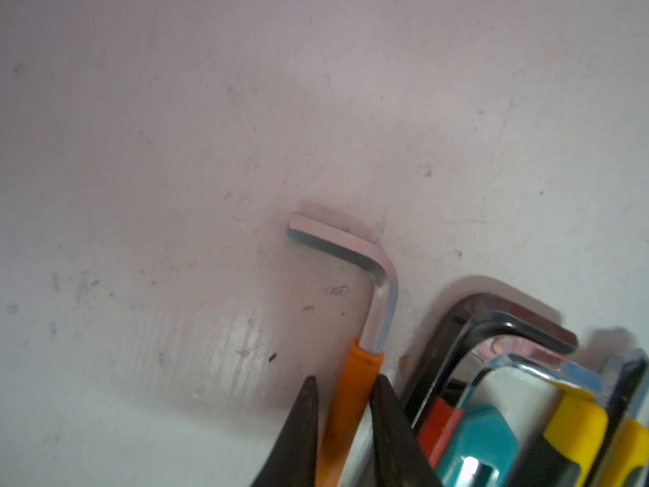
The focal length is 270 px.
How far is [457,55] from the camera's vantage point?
0.082 m

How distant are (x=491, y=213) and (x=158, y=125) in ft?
0.365

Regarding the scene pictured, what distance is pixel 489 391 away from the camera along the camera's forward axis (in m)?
0.099

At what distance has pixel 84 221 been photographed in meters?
0.092

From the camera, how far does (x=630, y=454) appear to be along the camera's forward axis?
8.6cm

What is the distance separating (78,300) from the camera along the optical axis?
96 millimetres

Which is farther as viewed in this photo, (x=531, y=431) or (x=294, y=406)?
(x=531, y=431)

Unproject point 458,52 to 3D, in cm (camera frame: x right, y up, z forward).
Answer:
(4.2, 5.6, 8.2)

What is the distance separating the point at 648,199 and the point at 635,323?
4.3 cm

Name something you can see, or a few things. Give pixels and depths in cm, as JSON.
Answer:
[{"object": "orange-sleeved hex key", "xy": [381, 286], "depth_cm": 9.0}]

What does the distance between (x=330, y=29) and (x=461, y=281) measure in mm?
88

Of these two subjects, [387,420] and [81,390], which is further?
[81,390]

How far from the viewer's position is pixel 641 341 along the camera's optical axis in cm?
9.5

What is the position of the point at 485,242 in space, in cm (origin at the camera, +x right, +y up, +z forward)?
(5.6, 0.0, 9.0)

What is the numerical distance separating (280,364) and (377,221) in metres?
0.058

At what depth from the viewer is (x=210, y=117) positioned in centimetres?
8.7

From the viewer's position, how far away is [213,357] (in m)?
0.099
